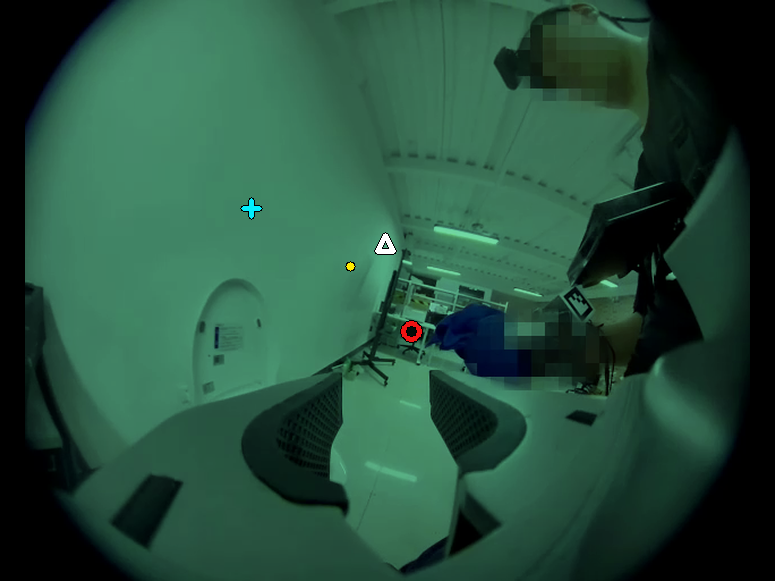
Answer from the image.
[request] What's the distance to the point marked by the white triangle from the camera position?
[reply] About 9.9 ft from the camera.
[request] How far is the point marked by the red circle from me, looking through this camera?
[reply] 11.7 ft or so.
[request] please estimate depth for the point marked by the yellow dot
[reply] It's 6.3 ft away.
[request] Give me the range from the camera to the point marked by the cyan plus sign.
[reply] Approximately 2.1 ft.
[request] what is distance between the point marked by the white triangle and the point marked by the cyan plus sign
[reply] Estimated: 8.2 ft.
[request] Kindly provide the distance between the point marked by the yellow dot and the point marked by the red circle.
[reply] Roughly 7.3 ft.
